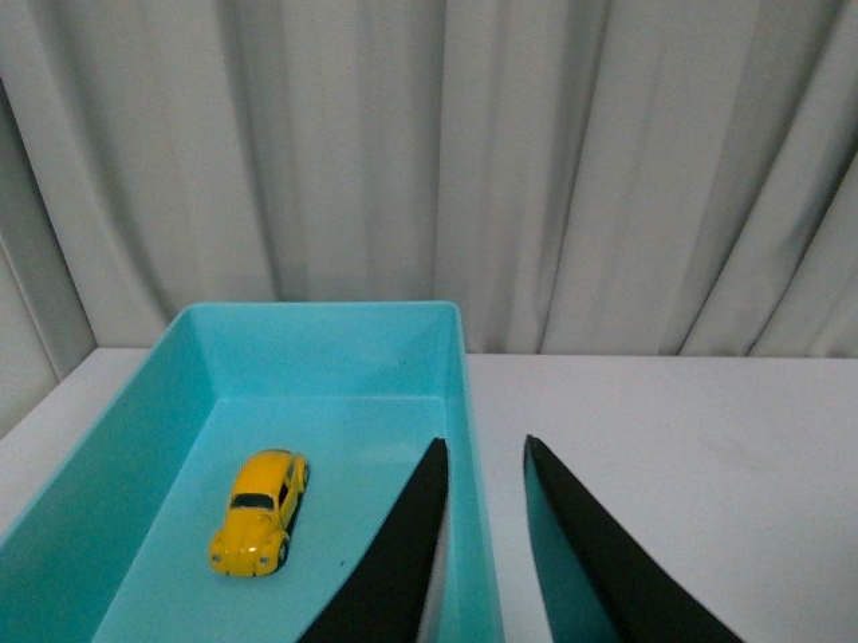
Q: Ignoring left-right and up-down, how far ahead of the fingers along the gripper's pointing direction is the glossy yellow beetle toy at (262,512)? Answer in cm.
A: 17.4 cm along the approach axis.
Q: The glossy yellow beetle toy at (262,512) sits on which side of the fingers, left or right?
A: I'd say left.
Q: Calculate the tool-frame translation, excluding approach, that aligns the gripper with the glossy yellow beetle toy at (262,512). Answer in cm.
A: The gripper should go 12.2 cm to the left and 21.9 cm down.
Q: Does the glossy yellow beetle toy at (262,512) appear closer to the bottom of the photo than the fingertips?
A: Yes.
